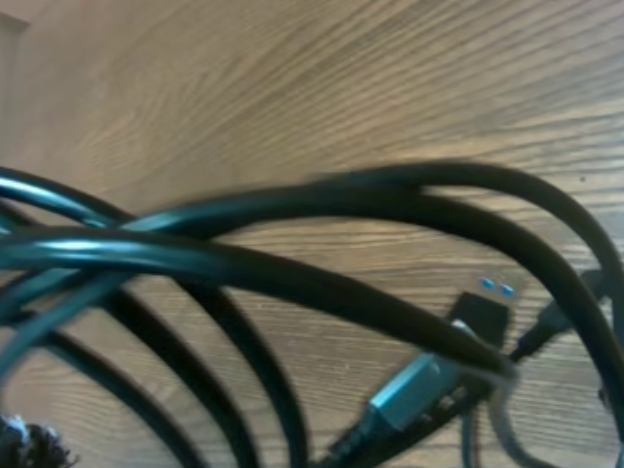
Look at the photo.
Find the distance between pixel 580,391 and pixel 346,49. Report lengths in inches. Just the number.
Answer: 10.6
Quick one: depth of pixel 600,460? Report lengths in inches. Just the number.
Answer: 9.3
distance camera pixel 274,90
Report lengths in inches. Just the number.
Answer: 17.6
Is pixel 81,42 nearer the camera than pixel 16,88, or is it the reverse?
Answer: pixel 81,42
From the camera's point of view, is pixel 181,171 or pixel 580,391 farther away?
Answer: pixel 181,171
